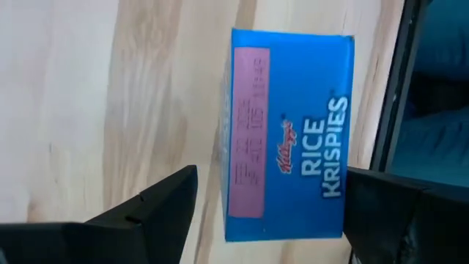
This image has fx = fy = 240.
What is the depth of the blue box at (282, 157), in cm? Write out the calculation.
True size ≈ 6.4 cm
Edge pixels: (278, 239), (290, 33)
Size in the image = √((290 − 278)² + (239 − 33)²) = 206 px
Distance from the camera = focal length × true size ÷ size in the image = 240 × 6.4 ÷ 206 = 7.5 cm
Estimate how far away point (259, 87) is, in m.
0.071
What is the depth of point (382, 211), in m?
0.067
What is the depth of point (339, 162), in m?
0.076
